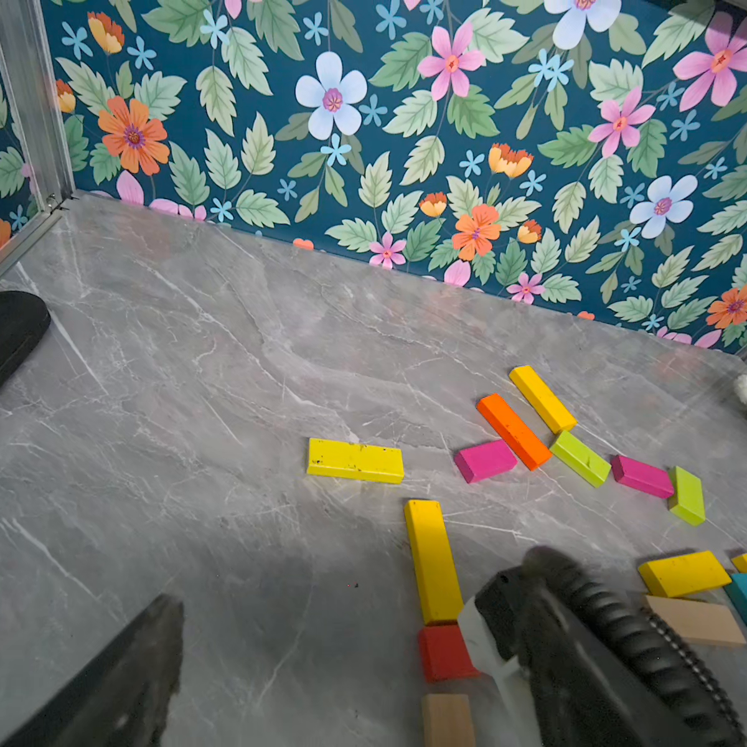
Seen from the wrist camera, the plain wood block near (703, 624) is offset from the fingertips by 300 millimeters right.
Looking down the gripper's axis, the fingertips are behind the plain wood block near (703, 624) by 173 millimeters.
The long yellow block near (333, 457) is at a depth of 377 millimeters.
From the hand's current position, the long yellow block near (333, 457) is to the left.
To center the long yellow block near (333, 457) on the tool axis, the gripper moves 26 millimeters left and 144 millimeters down.
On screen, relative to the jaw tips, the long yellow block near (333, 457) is higher.
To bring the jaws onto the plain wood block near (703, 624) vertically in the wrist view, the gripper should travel 260 millimeters down.
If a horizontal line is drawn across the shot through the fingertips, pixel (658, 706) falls below it.
